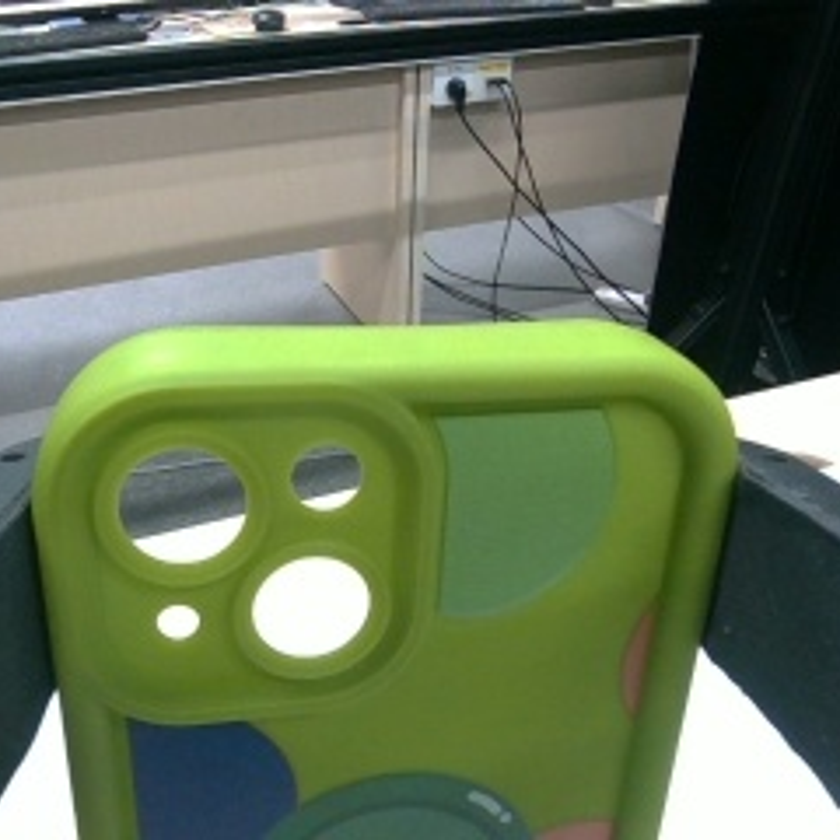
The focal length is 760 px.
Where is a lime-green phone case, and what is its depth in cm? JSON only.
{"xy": [470, 719], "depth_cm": 9.0}
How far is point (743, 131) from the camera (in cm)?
121.7
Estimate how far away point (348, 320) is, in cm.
204.7
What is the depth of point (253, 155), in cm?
149.9
